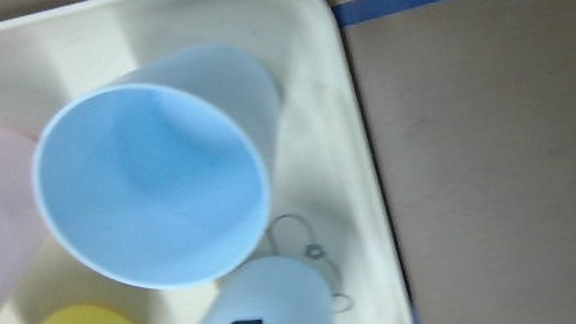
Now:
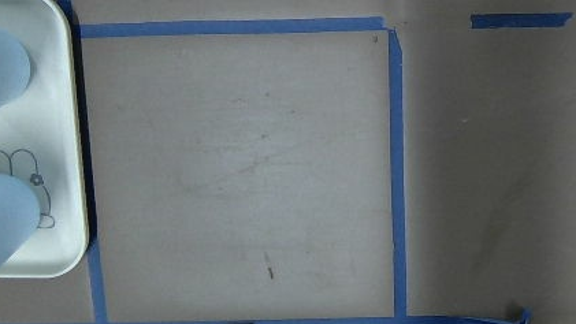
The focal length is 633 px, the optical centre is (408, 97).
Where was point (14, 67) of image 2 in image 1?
[268, 99]
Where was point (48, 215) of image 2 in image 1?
[342, 295]
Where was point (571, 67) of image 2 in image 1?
out of view
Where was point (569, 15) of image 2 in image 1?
out of view
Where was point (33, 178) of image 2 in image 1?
[309, 251]
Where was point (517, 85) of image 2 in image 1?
out of view
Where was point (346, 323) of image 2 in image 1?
out of view
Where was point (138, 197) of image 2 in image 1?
[468, 241]
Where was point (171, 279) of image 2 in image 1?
out of view
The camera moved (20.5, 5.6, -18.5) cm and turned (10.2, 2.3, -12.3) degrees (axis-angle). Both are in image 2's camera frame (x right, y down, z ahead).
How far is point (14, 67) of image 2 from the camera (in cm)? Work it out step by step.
Match in image 1: (268, 99)
Lens distortion: small
With the camera's turn undone = (268, 99) rotated by (-10.2, -2.3, 12.3) degrees = (230, 179)
Parallax in x = 230 − 14 = 216 px
Pixels from centre = 230 − 408 = -178 px
Depth = (focal length × move right − pixels from centre × move ahead) / parallax = (633 × 20.5 − (-178) × (-18.5)) / 216 = (12976.5 − 3293) / 216 = 9683.5 / 216 = 44.8 cm
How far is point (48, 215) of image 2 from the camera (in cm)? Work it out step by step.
Match in image 1: (342, 295)
Lens distortion: small
With the camera's turn undone = (342, 295) rotated by (-10.2, -2.3, 12.3) degrees = (254, 405)
Parallax in x = 254 − 48 = 206 px
Pixels from centre = 254 − 408 = -154 px
Depth = (focal length × move right − pixels from centre × move ahead) / parallax = (633 × 20.5 − (-154) × (-18.5)) / 206 = (12976.5 − 2849) / 206 = 10127.5 / 206 = 49.2 cm
